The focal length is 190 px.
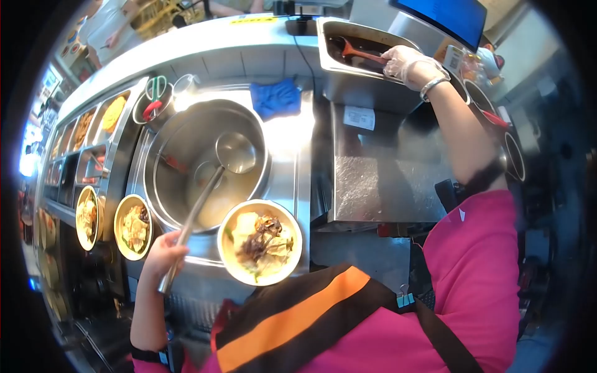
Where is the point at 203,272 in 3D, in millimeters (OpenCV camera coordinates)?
(-702, 497, 1045)

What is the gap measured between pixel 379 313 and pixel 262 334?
14.8 cm

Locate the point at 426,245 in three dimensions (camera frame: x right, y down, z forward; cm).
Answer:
(19.1, 8.0, 26.2)

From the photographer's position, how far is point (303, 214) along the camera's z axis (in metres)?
0.48

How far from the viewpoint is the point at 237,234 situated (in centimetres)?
40.5

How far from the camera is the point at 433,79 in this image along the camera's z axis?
7.56 inches

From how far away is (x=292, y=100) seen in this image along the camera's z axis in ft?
1.82

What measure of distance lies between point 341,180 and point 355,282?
0.728 ft

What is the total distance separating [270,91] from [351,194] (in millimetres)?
427

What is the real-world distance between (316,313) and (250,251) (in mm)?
224

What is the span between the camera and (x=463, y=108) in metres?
0.18

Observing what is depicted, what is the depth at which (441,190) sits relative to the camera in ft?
0.78

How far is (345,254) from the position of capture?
1.18 m

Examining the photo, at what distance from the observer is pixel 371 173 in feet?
1.35

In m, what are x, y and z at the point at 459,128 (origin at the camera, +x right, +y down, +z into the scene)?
(0.213, -0.098, 0.197)

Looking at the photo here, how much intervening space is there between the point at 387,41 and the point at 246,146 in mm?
605

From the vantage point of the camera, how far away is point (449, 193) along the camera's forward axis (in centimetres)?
22.3
